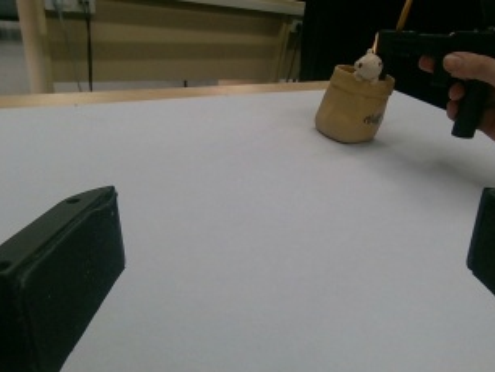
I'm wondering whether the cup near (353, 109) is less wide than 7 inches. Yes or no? Yes
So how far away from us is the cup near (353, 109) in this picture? 15.7 inches
